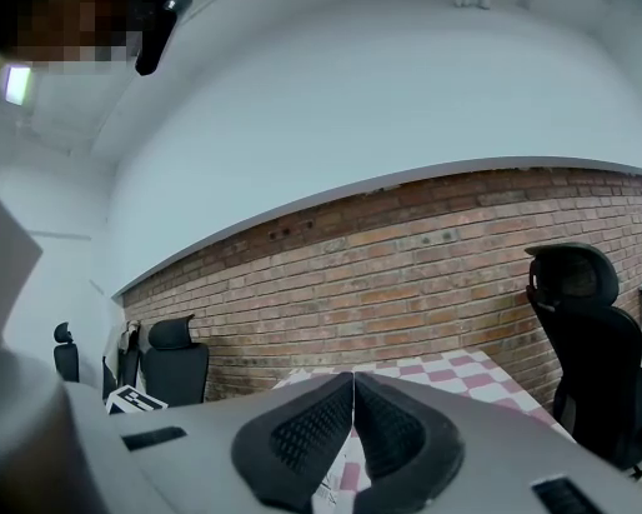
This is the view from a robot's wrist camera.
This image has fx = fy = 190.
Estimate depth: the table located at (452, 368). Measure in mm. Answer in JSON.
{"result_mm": 453}
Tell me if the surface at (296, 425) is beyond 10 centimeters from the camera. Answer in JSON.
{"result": false}
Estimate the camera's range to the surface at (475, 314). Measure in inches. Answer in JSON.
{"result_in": 21.5}
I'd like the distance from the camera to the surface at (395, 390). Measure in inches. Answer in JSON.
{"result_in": 2.8}
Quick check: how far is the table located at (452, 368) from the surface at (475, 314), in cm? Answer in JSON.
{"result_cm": 23.6}
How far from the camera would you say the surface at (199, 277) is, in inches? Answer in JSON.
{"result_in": 42.2}
